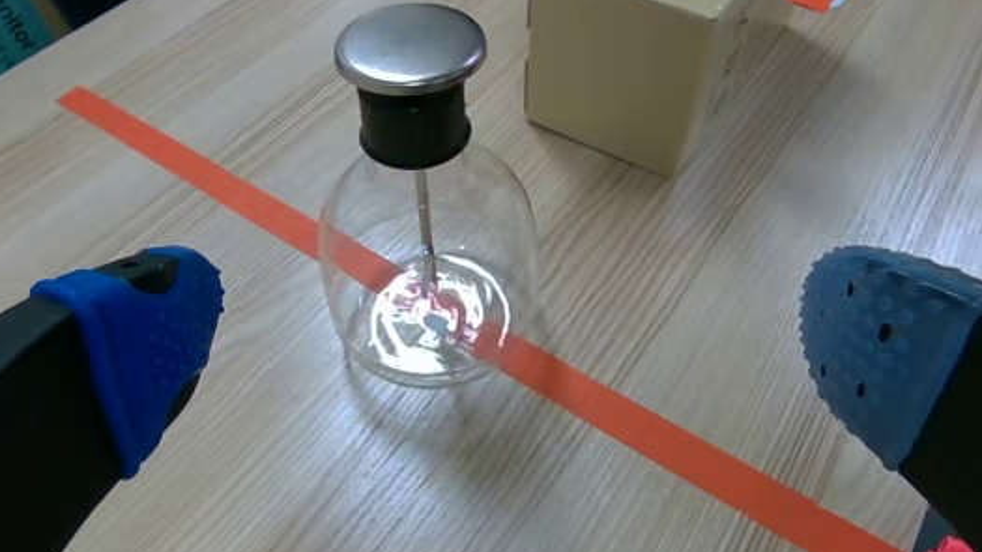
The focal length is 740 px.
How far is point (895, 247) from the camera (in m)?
0.363
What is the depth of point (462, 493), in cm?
29.8
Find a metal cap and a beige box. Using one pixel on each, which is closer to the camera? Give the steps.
Metal cap: at (404, 47), depth ≈ 23.5 cm
Beige box: at (633, 66), depth ≈ 36.8 cm
Depths: 23.5 < 36.8
Answer: metal cap
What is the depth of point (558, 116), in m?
0.422
